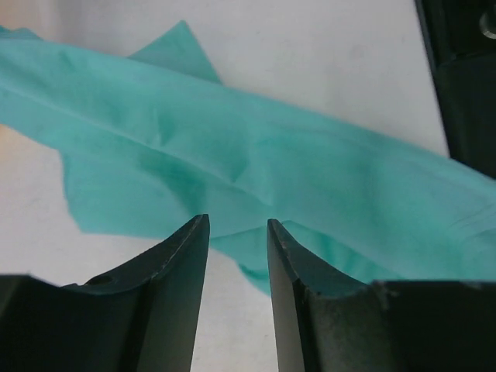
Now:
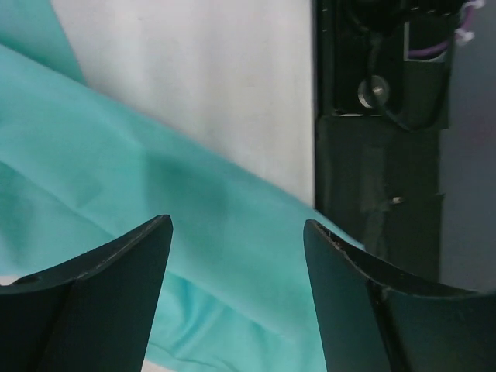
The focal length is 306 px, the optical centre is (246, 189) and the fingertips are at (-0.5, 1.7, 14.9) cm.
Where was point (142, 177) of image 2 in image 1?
[278, 149]
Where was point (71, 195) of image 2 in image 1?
[226, 173]
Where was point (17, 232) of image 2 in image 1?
[194, 206]
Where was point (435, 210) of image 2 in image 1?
out of view
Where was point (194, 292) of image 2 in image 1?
[337, 248]
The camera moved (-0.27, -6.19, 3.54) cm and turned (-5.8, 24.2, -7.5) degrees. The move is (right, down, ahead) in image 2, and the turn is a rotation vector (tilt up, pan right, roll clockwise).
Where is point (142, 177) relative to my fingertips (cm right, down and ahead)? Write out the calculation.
In image 1: (278, 149)
Lens distortion: small
Corrected for the turn = (278, 149) rotated by (5.8, -24.2, 7.5) degrees = (152, 110)
Shift in y = 110 - 177 = -67 px
Pixels from centre = 110 - 189 = -79 px
Depth = (focal length · move down - pixels from centre · move ahead) / shift = (306 · (-6.19) - (-79) · 3.54) / (-67) = (-1894.14 - (-279.66)) / (-67) = -1614.48 / (-67) = 24.1 cm
Right of the camera = (x - centre x) · depth / focal length = (142 - 246) · 24.1 / 306 = -8.2 cm
Down from the camera = (y - centre y) · depth / focal length = (177 - 189) · 24.1 / 306 = -0.9 cm
Offset = (right, down, depth) - fingertips = (-8.2, -0.9, 24.1) - (-0.5, 1.7, 14.9) = (-7.7, -2.6, 9.2) cm
Between the fingers? no
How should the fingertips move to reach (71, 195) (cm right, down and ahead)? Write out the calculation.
In image 1: (226, 173)
Lens distortion: small
Corrected for the turn = (226, 173) rotated by (5.8, -24.2, 7.5) degrees = (88, 125)
Shift in y = 125 - 195 = -70 px
Pixels from centre = 125 - 189 = -64 px
Depth = (focal length · move down - pixels from centre · move ahead) / shift = (306 · (-6.19) - (-64) · 3.54) / (-70) = (-1894.14 - (-226.56)) / (-70) = -1667.58 / (-70) = 23.8 cm
Right of the camera ≈ -13.8 cm
Down from the camera ≈ 0.5 cm
Offset = (right, down, depth) - fingertips = (-13.8, 0.5, 23.8) - (-0.5, 1.7, 14.9) = (-13.3, -1.2, 8.9) cm
Between the fingers? no
